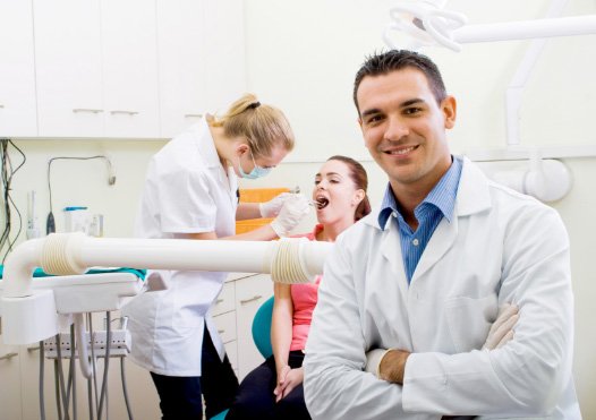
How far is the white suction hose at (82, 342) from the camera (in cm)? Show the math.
Edges: (77, 313), (87, 379)
Real span ~ 14.5 cm
Apparent span = sqrt((87 - 77)**2 + (379 - 313)**2) = 67 px
Focal length ~ 690 px
Depth = focal length * real span / apparent span = 690 * 14.5 / 67 = 149.3 cm
